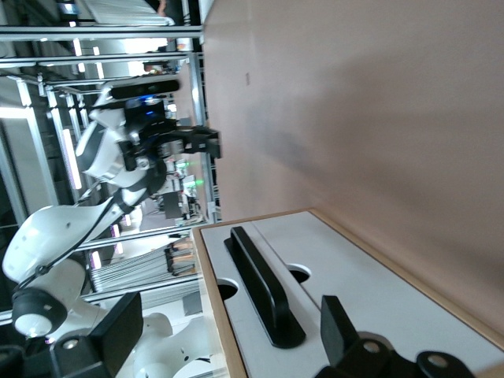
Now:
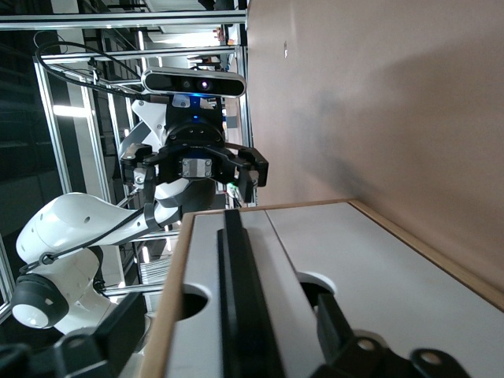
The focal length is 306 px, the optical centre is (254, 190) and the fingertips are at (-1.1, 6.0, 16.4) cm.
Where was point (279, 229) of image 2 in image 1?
[266, 236]
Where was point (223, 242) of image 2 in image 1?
[234, 250]
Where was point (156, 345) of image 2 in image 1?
[219, 311]
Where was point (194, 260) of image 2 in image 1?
[216, 262]
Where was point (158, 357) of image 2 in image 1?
[225, 317]
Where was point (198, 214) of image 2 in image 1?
[202, 228]
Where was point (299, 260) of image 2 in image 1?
[285, 256]
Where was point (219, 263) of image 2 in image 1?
[235, 263]
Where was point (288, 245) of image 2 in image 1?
[275, 246]
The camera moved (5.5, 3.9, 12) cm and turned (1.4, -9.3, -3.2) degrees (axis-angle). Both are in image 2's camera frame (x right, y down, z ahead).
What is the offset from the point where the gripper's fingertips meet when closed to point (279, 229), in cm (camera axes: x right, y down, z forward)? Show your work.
Match in image 1: (266, 236)
Lens distortion: small
Corrected for the turn = (266, 236) rotated by (-1.4, 9.3, 3.2) degrees = (314, 247)
Shift in x = 314 - 279 = 35 px
Pixels from centre = 314 - 254 = 60 px
Depth = (focal length * move right - pixels from centre * move ahead) / shift = (306 * 5.5 - 60 * 12) / 35 = (1683 - 720) / 35 = 963 / 35 = 27.5 cm
Right of the camera = (x - centre x) * depth / focal length = (279 - 254) * 27.5 / 306 = 2.2 cm
Down from the camera = (y - centre y) * depth / focal length = (229 - 190) * 27.5 / 306 = 3.5 cm
Offset = (right, down, depth) - fingertips = (2.2, 3.5, 27.5) - (-1.1, 6.0, 16.4) = (3.3, -2.5, 11.1) cm
Would the fingertips close on that exact spot? no
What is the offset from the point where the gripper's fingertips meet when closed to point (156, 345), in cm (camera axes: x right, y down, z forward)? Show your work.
Match in image 1: (219, 311)
Lens distortion: small
Corrected for the turn = (219, 311) rotated by (-1.4, 9.3, 3.2) degrees = (262, 318)
Shift in x = 262 - 156 = 106 px
Pixels from centre = 262 - 254 = 8 px
Depth = (focal length * move right - pixels from centre * move ahead) / shift = (306 * 5.5 - 8 * 12) / 106 = (1683 - 96) / 106 = 1587 / 106 = 15.0 cm
Right of the camera = (x - centre x) * depth / focal length = (156 - 254) * 15.0 / 306 = -4.8 cm
Down from the camera = (y - centre y) * depth / focal length = (345 - 190) * 15.0 / 306 = 7.6 cm
Offset = (right, down, depth) - fingertips = (-4.8, 7.6, 15.0) - (-1.1, 6.0, 16.4) = (-3.7, 1.6, -1.4) cm
Would the fingertips close on that exact spot? maybe
